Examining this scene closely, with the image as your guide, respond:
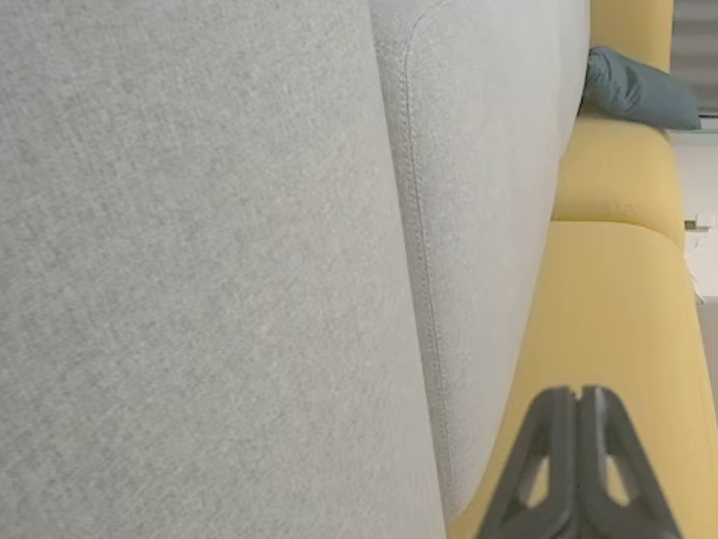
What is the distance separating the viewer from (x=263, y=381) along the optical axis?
0.861 ft

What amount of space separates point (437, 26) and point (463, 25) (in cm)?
7.4

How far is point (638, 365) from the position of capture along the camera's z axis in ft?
3.60

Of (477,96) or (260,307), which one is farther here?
(477,96)

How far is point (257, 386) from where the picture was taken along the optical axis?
259mm

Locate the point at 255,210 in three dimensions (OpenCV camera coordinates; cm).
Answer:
(-3.2, -1.9, 26.4)

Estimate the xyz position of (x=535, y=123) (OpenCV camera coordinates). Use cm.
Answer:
(26.5, -22.5, 112.9)

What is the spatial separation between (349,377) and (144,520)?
0.451 feet

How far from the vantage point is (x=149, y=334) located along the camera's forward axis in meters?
0.21

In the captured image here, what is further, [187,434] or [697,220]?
[697,220]

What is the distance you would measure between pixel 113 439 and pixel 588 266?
1.32 metres

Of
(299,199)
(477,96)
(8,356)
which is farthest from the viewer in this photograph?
(477,96)

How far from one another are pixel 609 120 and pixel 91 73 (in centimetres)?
242.6

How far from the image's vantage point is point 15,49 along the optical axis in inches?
6.99

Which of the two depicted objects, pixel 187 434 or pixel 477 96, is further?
pixel 477 96

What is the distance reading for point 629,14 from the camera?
8.216ft

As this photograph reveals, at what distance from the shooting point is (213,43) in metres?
0.24

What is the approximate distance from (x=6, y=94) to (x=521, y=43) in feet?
3.07

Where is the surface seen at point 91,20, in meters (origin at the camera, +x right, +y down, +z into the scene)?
(-0.059, -0.057, 0.198)

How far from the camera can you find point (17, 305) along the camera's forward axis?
0.17 metres

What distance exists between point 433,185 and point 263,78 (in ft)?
1.28

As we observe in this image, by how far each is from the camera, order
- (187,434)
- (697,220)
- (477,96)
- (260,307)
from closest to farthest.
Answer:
(187,434)
(260,307)
(477,96)
(697,220)

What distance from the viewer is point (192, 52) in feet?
0.77
